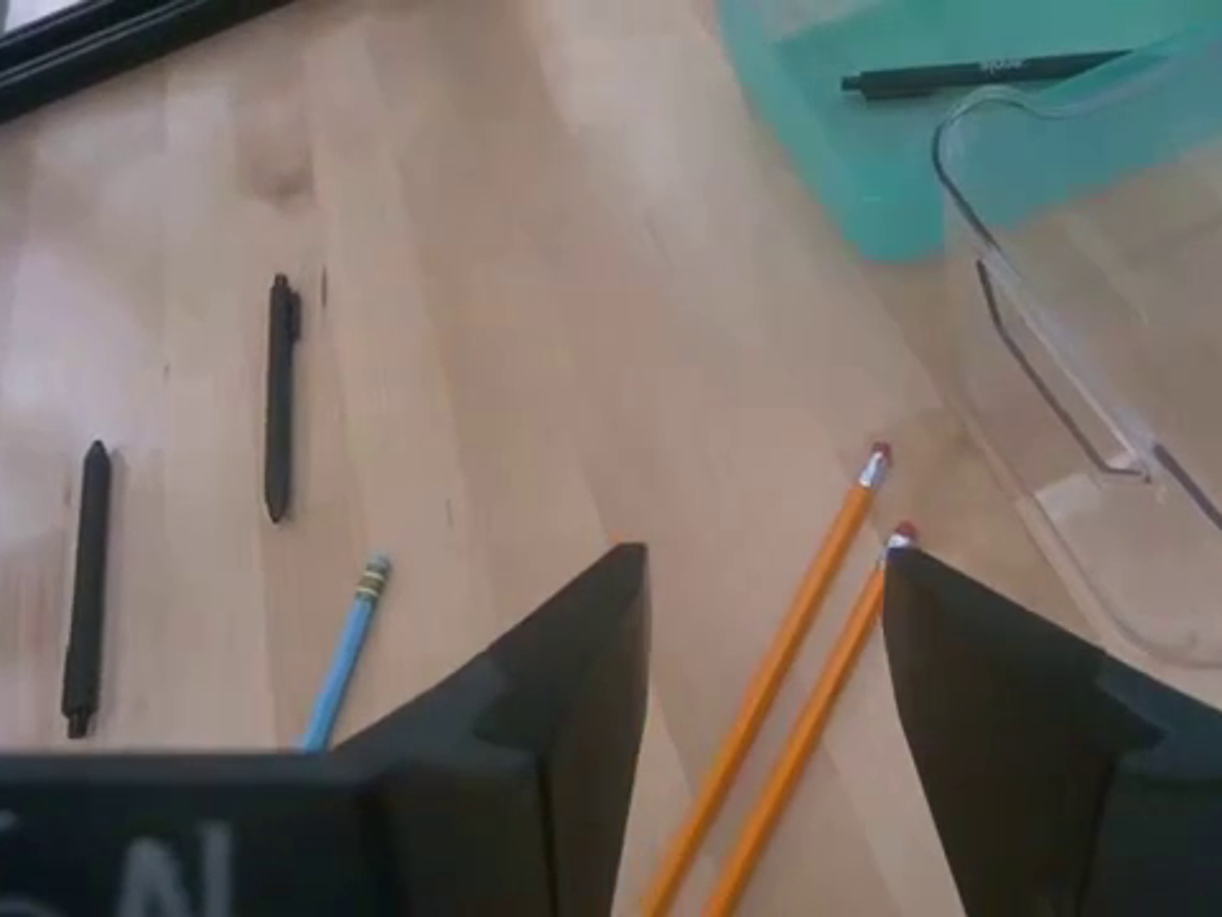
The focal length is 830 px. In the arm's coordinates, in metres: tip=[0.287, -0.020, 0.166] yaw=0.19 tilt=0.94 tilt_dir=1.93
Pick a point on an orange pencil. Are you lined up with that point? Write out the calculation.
Orange pencil: at (856, 508)
Spot straight below the gripper: (860, 813)
Offset right in the image ≈ 0.009 m
Offset up in the image ≈ 0.101 m
Image right, in the arm's axes = (cos(yaw), sin(yaw)) = (cos(0.19), sin(0.19)) = (0.982, 0.189)
Image up, in the arm's axes = (-sin(yaw), cos(yaw)) = (-0.189, 0.982)
Move = offset right · image right + offset up · image up = 0.009 · (0.982, 0.189) + 0.101 · (-0.189, 0.982) = (-0.010, 0.101) m
Goal = tip + move = (0.287, -0.020) + (-0.010, 0.101) = (0.277, 0.081) m
Length of the move = √((-0.010)² + 0.101²) = 0.101 m
Lined up (within 0.02 m)? 0.101 ≥ 0.02, so no
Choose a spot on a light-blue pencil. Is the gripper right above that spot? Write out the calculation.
Light-blue pencil: at (375, 576)
Spot straight below the gripper: (860, 813)
Offset right in the image ≈ -0.178 m
Offset up in the image ≈ 0.090 m
Image right, in the arm's axes = (cos(yaw), sin(yaw)) = (cos(0.19), sin(0.19)) = (0.982, 0.189)
Image up, in the arm's axes = (-sin(yaw), cos(yaw)) = (-0.189, 0.982)
Move = offset right · image right + offset up · image up = -0.178 · (0.982, 0.189) + 0.090 · (-0.189, 0.982) = (-0.192, 0.055) m
Goal = tip + move = (0.287, -0.020) + (-0.192, 0.055) = (0.095, 0.035) m
Length of the move = √((-0.192)² + 0.055²) = 0.200 m
Lined up (within 0.02 m)? 0.200 ≥ 0.02, so no
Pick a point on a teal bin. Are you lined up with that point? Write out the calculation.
Teal bin: at (805, 42)
Spot straight below the gripper: (860, 813)
Offset right in the image ≈ 0.012 m (measured parallel to the ground, though from here the point appears left of the landing spot)
Offset up in the image ≈ 0.373 m
Image right, in the arm's axes = (cos(yaw), sin(yaw)) = (cos(0.19), sin(0.19)) = (0.982, 0.189)
Image up, in the arm's axes = (-sin(yaw), cos(yaw)) = (-0.189, 0.982)
Move = offset right · image right + offset up · image up = 0.012 · (0.982, 0.189) + 0.373 · (-0.189, 0.982) = (-0.059, 0.369) m
Goal = tip + move = (0.287, -0.020) + (-0.059, 0.369) = (0.228, 0.349) m
Length of the move = √((-0.059)² + 0.369²) = 0.374 m
Lined up (within 0.02 m)? 0.374 ≥ 0.02, so no
